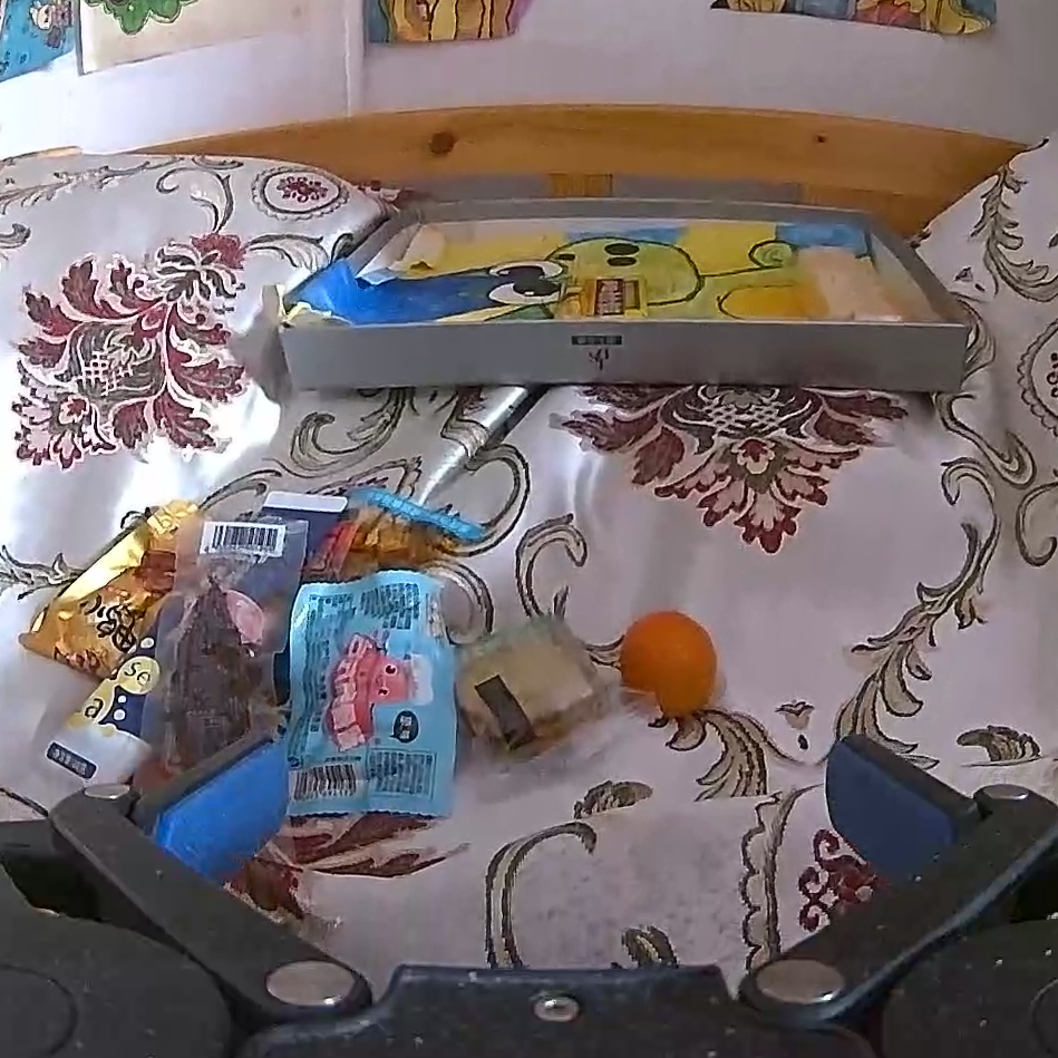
Question: Assuming the axes x right, y down, z forward, what is the location of the light blue snack packet in centimetres relative to the camera?
Answer: (-6.1, 6.2, 26.2)

Question: What are the coordinates, in centimetres, of the small orange ball in a camera-centered frame with axes x right, y down, z forward?
Answer: (3.7, 3.7, 27.8)

Question: Report x, y, z in centimetres for the yellow wrapper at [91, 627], relative to the camera, with axes x right, y down, z forward.
Answer: (-18.7, 3.4, 29.7)

